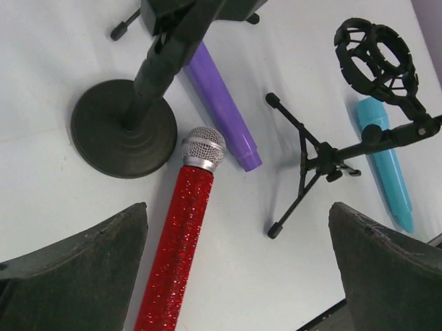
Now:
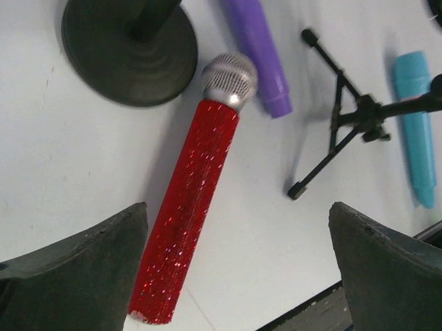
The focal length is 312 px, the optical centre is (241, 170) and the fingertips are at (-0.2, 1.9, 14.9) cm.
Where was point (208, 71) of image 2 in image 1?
[185, 143]
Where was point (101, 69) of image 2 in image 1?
[101, 153]
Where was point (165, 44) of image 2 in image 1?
[149, 127]
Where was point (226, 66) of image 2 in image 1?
[198, 138]
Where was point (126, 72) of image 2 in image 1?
[120, 153]
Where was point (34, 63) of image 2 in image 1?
[51, 155]
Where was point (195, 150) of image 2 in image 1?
[179, 207]
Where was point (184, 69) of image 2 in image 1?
[167, 143]
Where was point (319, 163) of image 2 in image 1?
[291, 205]
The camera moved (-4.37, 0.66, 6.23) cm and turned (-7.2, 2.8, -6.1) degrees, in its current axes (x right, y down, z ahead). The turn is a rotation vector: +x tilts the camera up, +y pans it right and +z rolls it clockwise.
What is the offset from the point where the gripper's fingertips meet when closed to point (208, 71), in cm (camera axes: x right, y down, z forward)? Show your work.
Same point in image 1: (185, 143)
Lens distortion: small
Corrected for the turn = (185, 143) rotated by (7.2, -2.8, 6.1) degrees = (173, 96)
Parallax in x = 173 - 208 = -35 px
Pixels from centre = 173 - 241 = -68 px
Depth = (focal length * move right - pixels from centre * move ahead) / parallax = (312 * (-4.37) - (-68) * 6.23) / (-35) = (-1363.44 - (-423.64)) / (-35) = -939.8 / (-35) = 26.9 cm
Right of the camera = (x - centre x) * depth / focal length = (208 - 241) * 26.9 / 312 = -2.8 cm
Down from the camera = (y - centre y) * depth / focal length = (71 - 170) * 26.9 / 312 = -8.5 cm
Offset = (right, down, depth) - fingertips = (-2.8, -8.5, 26.9) - (-0.2, 1.9, 14.9) = (-2.6, -10.4, 12.0) cm
If I closed now, would that point be between the fingertips? no
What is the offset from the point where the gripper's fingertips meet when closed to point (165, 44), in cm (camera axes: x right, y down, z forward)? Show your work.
Same point in image 1: (149, 127)
Lens distortion: small
Corrected for the turn = (149, 127) rotated by (7.2, -2.8, 6.1) degrees = (137, 74)
Parallax in y = 74 - 44 = 30 px
Pixels from centre = 74 - 170 = -96 px
Depth = (focal length * move down - pixels from centre * move ahead) / parallax = (312 * 0.66 - (-96) * 6.23) / 30 = (205.92 - (-598.08)) / 30 = 804 / 30 = 26.8 cm
Right of the camera = (x - centre x) * depth / focal length = (165 - 241) * 26.8 / 312 = -6.5 cm
Down from the camera = (y - centre y) * depth / focal length = (44 - 170) * 26.8 / 312 = -10.8 cm
Offset = (right, down, depth) - fingertips = (-6.5, -10.8, 26.8) - (-0.2, 1.9, 14.9) = (-6.3, -12.7, 11.9) cm
If I closed now, would that point be between the fingertips? no
